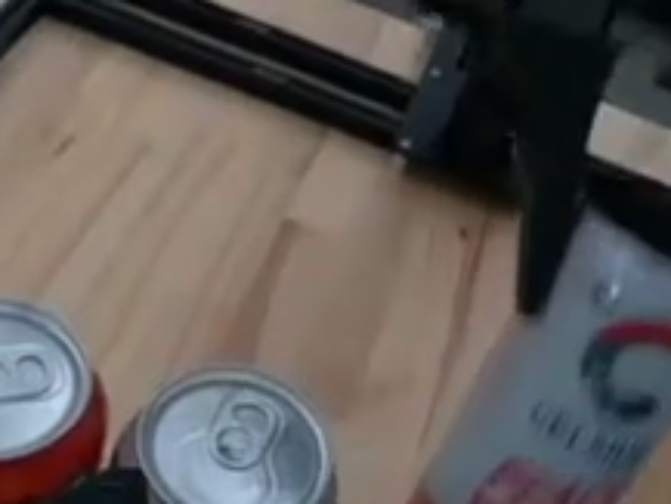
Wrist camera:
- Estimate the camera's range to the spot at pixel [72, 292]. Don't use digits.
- sixty-three centimetres
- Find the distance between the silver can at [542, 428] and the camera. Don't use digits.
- twenty-seven centimetres
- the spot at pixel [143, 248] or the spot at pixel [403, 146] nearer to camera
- the spot at pixel [143, 248]
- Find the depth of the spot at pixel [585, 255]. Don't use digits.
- twenty-seven centimetres
